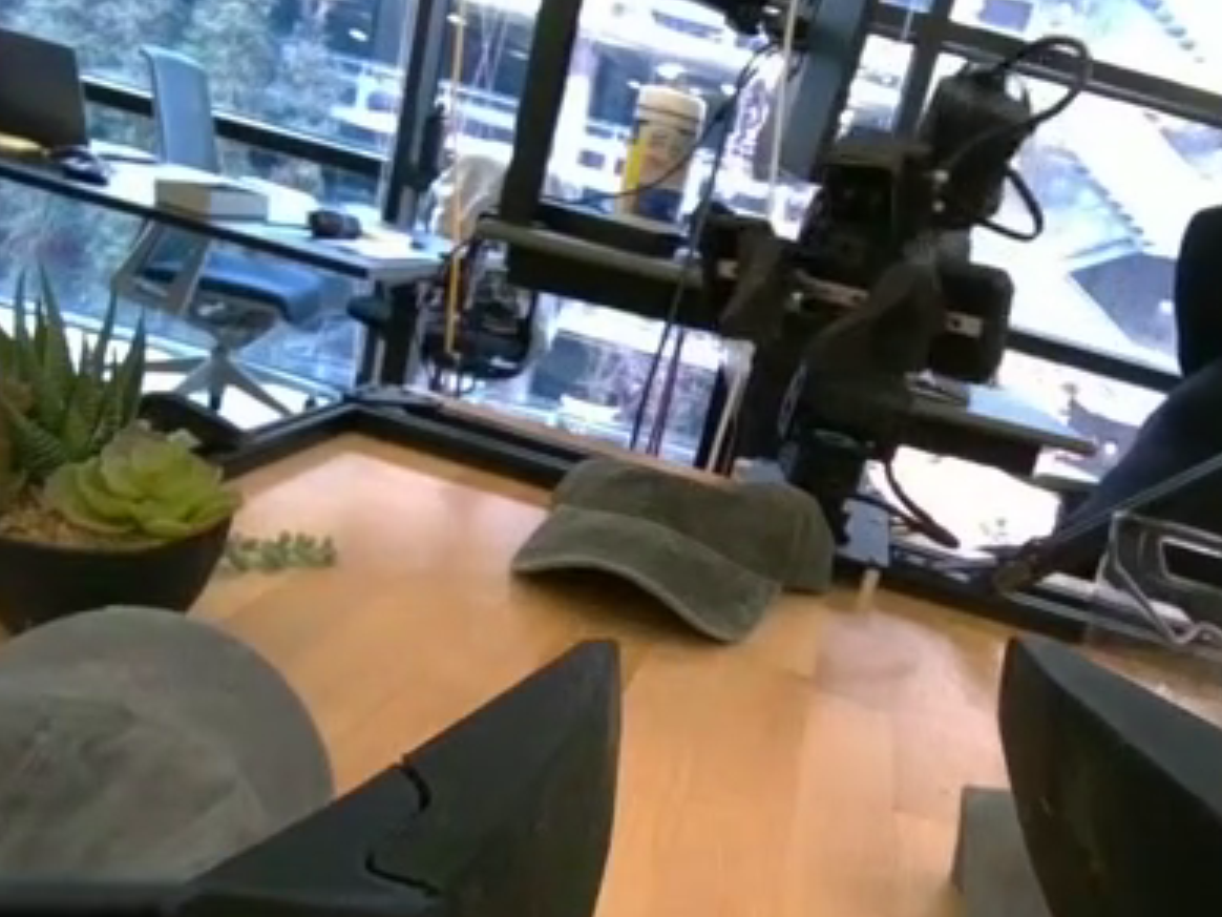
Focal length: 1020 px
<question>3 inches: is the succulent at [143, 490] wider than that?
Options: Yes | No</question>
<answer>No</answer>
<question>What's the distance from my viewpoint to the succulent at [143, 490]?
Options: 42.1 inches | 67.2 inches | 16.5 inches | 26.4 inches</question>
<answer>16.5 inches</answer>
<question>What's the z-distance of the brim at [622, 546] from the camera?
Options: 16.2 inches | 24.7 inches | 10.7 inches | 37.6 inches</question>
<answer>24.7 inches</answer>
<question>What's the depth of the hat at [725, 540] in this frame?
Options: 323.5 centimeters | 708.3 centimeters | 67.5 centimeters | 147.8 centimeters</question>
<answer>67.5 centimeters</answer>
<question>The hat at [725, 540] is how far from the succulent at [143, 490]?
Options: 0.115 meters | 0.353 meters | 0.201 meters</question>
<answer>0.353 meters</answer>
